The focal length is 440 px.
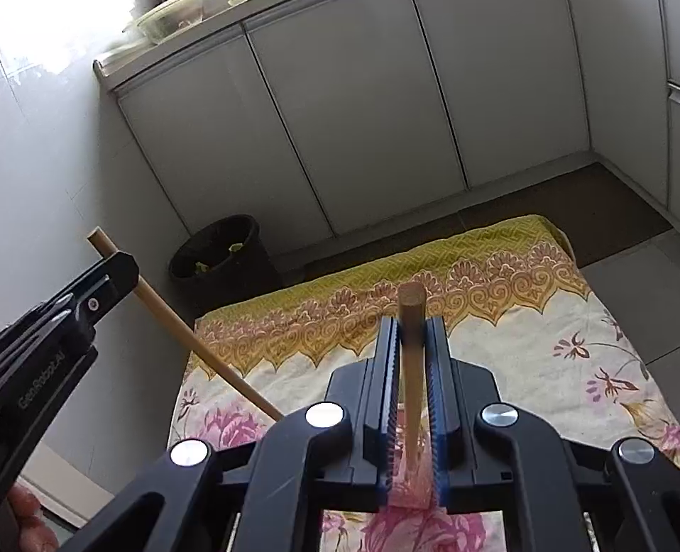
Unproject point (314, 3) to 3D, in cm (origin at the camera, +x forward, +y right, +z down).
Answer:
(85.9, -8.1, -61.2)

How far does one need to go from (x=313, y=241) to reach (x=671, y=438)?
41.51 inches

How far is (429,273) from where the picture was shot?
2.069 ft

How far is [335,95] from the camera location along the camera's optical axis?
99.8 centimetres

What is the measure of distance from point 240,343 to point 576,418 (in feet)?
1.594

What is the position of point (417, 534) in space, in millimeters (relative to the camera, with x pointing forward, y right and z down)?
(368, 63, 254)

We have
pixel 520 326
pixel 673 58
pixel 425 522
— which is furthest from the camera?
pixel 673 58

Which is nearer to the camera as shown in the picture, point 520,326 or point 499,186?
point 520,326

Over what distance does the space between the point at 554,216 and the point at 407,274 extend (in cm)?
66.6

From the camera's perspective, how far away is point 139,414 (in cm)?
79.5

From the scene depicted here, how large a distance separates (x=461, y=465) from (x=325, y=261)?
1237mm

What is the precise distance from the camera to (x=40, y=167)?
0.691 metres

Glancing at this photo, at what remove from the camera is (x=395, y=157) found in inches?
43.37

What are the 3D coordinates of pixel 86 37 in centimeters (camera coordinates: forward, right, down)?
(87.1, -69.0, -57.4)

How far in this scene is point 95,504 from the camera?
18.42 inches

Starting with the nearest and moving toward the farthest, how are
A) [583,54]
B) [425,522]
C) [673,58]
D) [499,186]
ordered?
[425,522], [673,58], [583,54], [499,186]

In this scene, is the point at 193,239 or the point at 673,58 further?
the point at 193,239

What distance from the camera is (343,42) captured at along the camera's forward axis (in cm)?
91.7

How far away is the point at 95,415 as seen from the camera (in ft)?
2.217

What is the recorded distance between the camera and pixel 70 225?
0.755 m

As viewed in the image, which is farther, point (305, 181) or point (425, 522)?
point (305, 181)

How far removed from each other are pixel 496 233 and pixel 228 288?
1.977ft

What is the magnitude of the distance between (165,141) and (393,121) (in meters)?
0.603
